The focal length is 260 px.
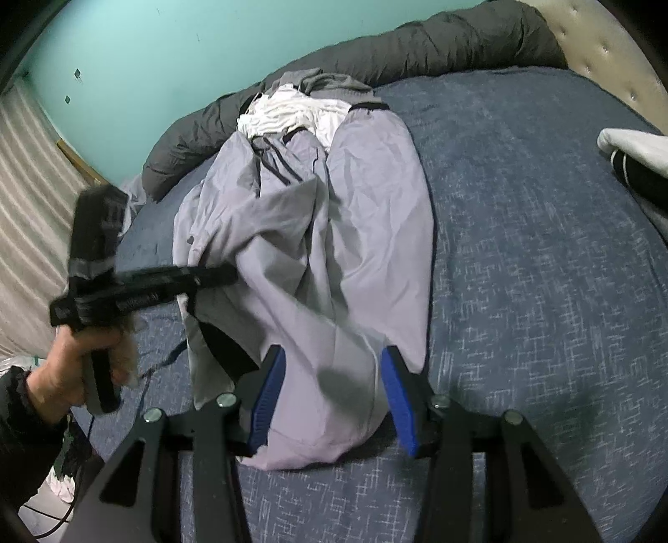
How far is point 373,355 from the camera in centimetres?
17.9

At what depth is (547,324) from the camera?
147 mm

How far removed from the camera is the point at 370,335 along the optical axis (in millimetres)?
198

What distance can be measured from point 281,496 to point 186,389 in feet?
0.655

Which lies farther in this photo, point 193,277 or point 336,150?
point 336,150

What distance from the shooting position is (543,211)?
0.639ft

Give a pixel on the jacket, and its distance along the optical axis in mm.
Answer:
(376, 209), 268 mm

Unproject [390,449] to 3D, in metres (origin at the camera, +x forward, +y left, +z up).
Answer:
(0.157, -0.042, -0.118)

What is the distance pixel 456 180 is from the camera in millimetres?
273

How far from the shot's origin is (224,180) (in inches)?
19.19

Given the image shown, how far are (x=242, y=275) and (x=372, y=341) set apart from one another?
121mm

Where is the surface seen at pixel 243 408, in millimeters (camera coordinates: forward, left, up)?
(73, 29, -40)

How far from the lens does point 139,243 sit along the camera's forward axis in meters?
0.722

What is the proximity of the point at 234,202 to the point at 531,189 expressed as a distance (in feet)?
1.336

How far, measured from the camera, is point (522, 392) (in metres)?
0.133

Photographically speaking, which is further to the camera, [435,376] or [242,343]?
[242,343]

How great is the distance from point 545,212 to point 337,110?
47.8 centimetres

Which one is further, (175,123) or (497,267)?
(175,123)
